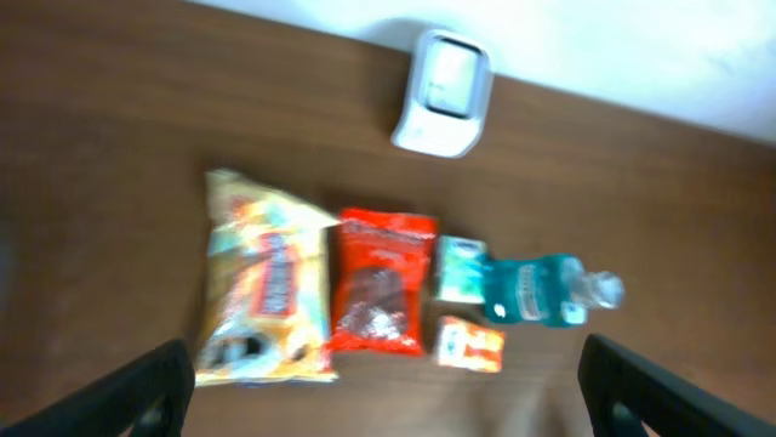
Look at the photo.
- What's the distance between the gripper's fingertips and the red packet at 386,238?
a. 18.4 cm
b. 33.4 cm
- b
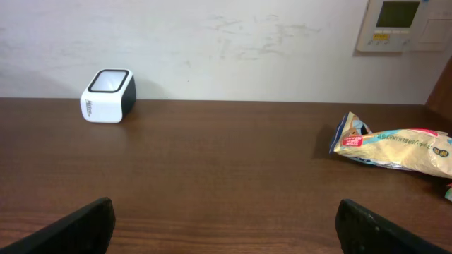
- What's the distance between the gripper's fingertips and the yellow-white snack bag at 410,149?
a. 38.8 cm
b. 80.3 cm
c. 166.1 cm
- a
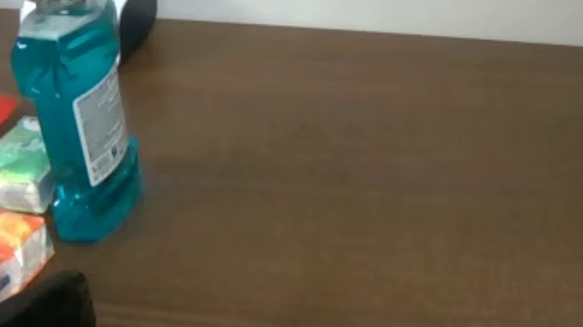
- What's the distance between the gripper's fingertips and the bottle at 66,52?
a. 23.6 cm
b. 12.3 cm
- a
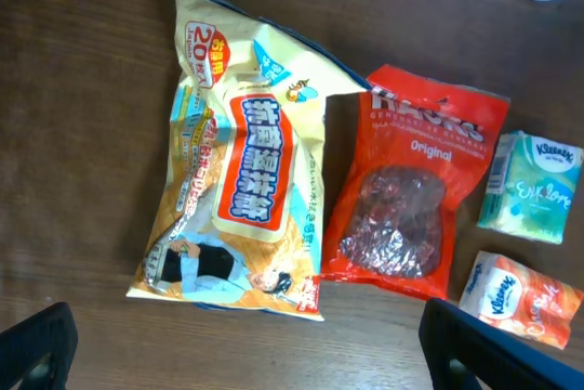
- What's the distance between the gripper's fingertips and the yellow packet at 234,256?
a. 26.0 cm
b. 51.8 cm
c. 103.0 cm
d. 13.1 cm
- d
